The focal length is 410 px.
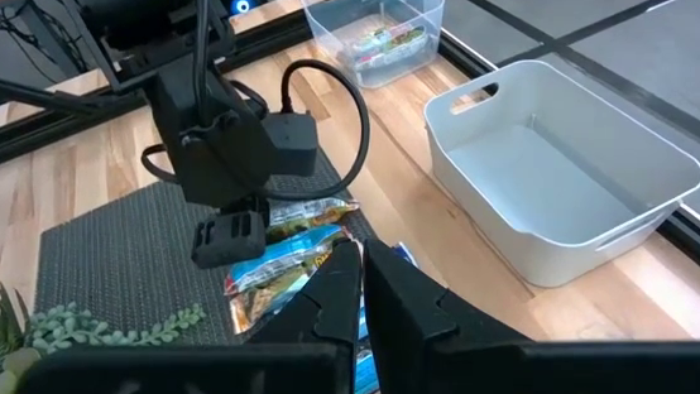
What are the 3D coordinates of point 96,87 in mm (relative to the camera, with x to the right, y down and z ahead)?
(-443, -191, 687)

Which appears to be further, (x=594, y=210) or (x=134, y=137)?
(x=134, y=137)

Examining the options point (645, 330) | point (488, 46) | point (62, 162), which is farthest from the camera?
point (488, 46)

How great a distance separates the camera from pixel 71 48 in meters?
1.51

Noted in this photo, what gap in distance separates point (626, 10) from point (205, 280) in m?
2.41

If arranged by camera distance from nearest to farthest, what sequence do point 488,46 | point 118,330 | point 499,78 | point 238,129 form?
point 238,129, point 118,330, point 499,78, point 488,46

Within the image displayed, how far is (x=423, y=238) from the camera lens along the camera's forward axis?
405mm

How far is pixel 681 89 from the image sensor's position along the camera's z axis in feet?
5.39

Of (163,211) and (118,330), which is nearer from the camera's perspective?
(118,330)

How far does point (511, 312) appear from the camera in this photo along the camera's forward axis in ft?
1.14

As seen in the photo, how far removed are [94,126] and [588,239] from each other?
674 millimetres

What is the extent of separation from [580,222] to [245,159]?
0.31 m

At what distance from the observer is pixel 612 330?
1.077 feet

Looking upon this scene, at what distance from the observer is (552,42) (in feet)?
6.45

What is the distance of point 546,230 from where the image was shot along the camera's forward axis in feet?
1.28

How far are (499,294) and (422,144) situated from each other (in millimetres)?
197

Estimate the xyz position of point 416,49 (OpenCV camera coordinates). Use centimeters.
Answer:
(8.8, -19.8, 55.3)

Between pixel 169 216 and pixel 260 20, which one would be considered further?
pixel 260 20

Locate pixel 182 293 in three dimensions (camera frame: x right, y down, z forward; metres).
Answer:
(-0.168, 0.096, 0.403)

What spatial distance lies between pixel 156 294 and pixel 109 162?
25.3 centimetres

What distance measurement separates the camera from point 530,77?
1.403ft

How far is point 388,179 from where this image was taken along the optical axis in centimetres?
45.9

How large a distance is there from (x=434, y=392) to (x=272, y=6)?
81.4 centimetres
